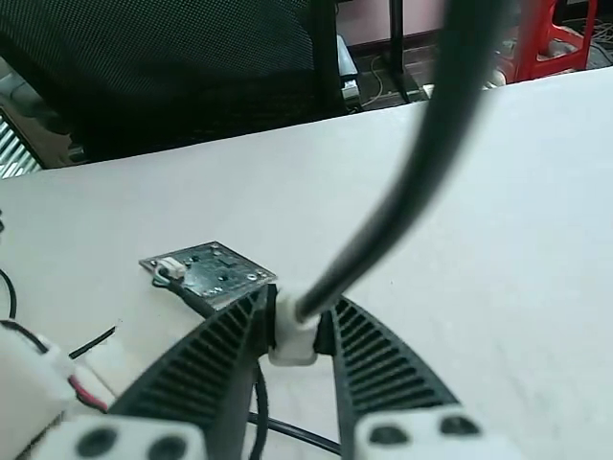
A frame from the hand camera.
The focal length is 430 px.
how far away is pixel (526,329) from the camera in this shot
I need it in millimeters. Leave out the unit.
264
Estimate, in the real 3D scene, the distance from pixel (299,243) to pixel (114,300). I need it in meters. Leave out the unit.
0.15
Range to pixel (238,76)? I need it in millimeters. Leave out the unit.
626
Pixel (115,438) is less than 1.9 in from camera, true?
Nope
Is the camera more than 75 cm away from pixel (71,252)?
Nope
